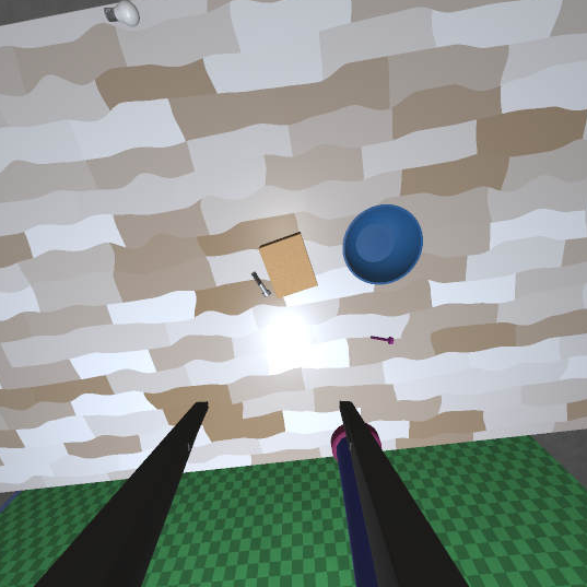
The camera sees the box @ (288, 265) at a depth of 0.37 m.
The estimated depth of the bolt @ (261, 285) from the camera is 0.41 m.
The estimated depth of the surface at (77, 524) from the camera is 0.62 m.
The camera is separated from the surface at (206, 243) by 0.40 m.
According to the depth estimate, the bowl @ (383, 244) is 0.39 m from the camera.
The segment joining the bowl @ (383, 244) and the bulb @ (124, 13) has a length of 0.42 m.
